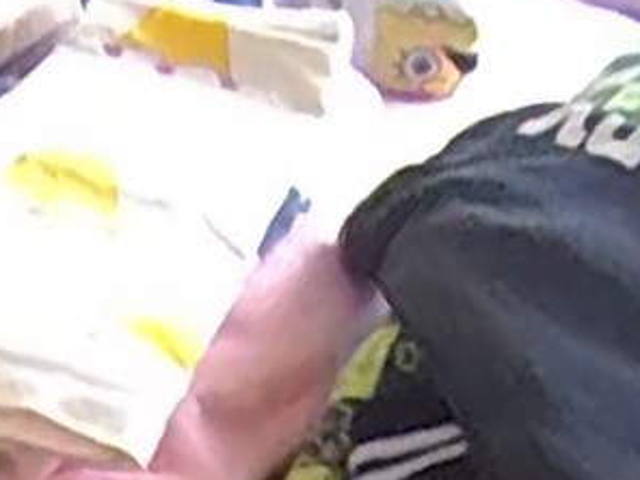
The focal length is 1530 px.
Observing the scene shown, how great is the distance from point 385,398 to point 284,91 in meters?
0.194

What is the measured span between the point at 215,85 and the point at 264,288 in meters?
0.119

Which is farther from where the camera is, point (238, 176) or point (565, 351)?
point (238, 176)

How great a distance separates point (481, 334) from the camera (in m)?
0.510

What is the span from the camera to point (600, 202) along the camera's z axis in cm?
55.7

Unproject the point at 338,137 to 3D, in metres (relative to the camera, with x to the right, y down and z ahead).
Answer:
(0.008, -0.046, 0.679)

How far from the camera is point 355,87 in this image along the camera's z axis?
2.323 ft

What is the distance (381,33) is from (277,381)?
0.303 meters

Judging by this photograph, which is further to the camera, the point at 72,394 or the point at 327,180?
the point at 327,180

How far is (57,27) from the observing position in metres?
0.716

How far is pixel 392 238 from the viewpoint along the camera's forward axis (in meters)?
0.579

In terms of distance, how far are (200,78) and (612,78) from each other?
0.622 ft

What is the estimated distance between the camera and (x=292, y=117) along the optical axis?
0.688m

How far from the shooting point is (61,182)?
0.578 meters

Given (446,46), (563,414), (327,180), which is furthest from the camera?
(446,46)

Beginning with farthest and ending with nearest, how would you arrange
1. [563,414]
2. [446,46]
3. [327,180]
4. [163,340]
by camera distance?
[446,46]
[327,180]
[163,340]
[563,414]

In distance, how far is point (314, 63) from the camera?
69.4 cm

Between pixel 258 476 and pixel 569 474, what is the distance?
154 millimetres

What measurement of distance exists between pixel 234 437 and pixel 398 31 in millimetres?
338

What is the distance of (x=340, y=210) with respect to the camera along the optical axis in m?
0.669

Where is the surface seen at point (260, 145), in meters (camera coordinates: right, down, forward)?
(-0.027, -0.042, 0.688)

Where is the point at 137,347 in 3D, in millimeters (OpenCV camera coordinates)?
(-61, 36, 510)

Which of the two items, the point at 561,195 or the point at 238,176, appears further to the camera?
the point at 238,176
